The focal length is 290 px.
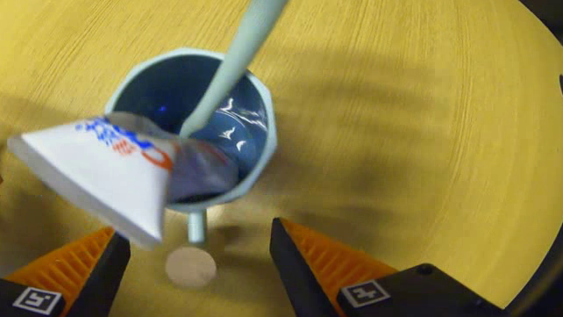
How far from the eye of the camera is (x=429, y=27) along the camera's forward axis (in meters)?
0.25

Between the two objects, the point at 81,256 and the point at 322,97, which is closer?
the point at 81,256

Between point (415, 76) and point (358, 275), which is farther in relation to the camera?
point (415, 76)

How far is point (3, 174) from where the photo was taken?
176 mm

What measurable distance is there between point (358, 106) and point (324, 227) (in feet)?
0.36

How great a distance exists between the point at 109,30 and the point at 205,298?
0.29 metres

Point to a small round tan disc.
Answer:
[190,267]

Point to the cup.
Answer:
(250, 77)

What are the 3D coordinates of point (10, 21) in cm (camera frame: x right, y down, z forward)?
(-32.0, -18.1, 18.5)

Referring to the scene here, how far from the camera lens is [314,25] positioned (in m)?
0.23

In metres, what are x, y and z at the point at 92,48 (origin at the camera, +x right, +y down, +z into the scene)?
(-0.172, -0.114, 0.202)

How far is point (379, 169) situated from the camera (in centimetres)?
22.2

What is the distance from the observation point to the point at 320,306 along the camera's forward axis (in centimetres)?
8.6

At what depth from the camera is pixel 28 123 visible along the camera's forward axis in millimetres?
185

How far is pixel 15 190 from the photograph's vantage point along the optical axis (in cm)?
17.8

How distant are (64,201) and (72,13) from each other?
0.23 meters

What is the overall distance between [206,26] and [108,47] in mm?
96

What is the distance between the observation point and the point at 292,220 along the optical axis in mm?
211

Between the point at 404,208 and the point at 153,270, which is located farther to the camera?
the point at 404,208
